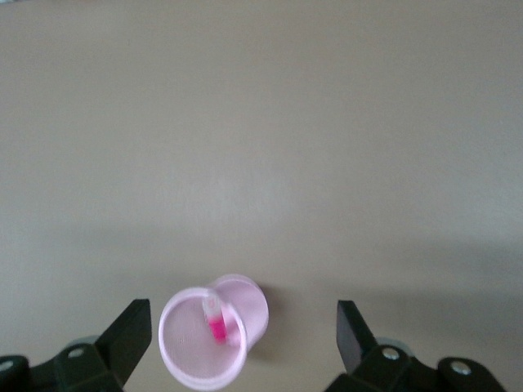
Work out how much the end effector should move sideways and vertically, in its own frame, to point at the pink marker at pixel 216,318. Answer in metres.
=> left 0.042 m, then down 0.082 m
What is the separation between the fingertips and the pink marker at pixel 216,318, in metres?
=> 0.194 m
